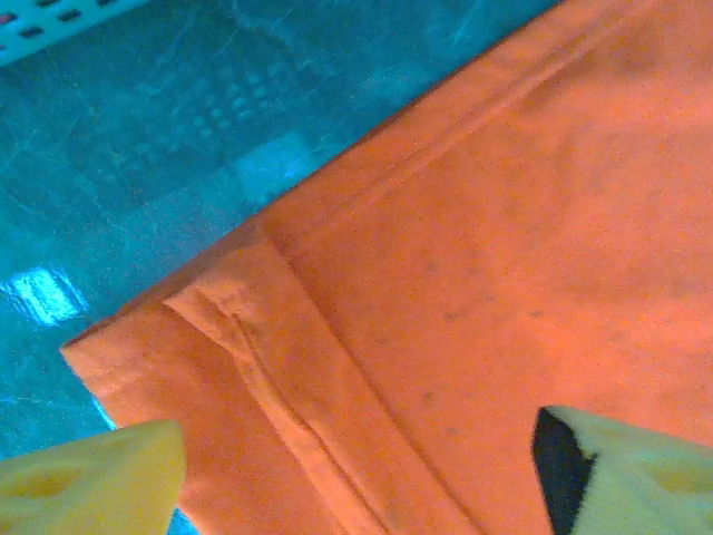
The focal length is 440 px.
**How far is the surface at <481, 333> from the surface at <683, 380>? Measure in m.**
0.091 m

**what is distance of the surface at <481, 333> to the camera
Measure in m.**
0.163 m

**Need depth of the surface at <54, 109> from the camera. Measure in m.**
0.135 m

**I'd like the distance from the camera to the surface at <584, 28>. Measure in m.**
0.156 m

**What's the distance to the surface at <505, 388> from the camera position? Measure in m.**
0.166 m

**So how far is the surface at <54, 109> from the surface at <505, 388>? Measure in m.**
0.181 m

**hey which is further back, the surface at <683, 380> or the surface at <303, 298>**
The surface at <683, 380>

